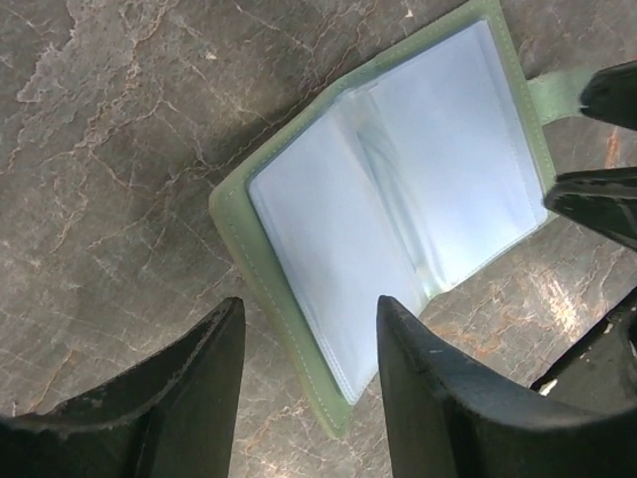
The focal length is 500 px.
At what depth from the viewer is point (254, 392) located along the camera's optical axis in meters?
0.205

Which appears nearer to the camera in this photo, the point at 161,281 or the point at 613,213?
the point at 613,213

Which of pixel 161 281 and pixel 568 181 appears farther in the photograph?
pixel 161 281

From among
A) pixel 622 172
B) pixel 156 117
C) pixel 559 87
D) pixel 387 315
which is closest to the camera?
pixel 622 172

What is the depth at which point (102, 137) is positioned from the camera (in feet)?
0.536

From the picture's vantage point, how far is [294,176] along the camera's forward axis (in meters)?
0.172

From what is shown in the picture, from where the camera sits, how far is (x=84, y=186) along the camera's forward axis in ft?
0.540

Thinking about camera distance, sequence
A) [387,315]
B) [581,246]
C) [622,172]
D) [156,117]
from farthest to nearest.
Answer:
1. [581,246]
2. [156,117]
3. [387,315]
4. [622,172]

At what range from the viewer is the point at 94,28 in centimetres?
15.5

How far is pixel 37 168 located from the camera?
0.159 metres

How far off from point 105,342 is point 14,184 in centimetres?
6.3

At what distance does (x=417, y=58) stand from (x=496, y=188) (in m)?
0.067

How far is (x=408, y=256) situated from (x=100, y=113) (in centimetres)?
12.7

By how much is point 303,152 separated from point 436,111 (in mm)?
59

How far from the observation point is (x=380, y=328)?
13.5cm

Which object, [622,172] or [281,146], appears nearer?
[622,172]

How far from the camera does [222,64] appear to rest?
171 mm

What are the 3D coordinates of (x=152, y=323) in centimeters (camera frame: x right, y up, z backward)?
(-6.2, -3.1, -18.4)

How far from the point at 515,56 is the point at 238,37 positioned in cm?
11.6

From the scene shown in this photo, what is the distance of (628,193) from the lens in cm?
10.3

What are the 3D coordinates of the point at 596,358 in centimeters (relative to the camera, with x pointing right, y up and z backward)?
(15.5, -6.7, -27.5)

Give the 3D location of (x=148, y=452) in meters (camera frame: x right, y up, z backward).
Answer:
(-0.021, -0.027, -0.061)

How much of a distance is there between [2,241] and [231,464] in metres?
0.126
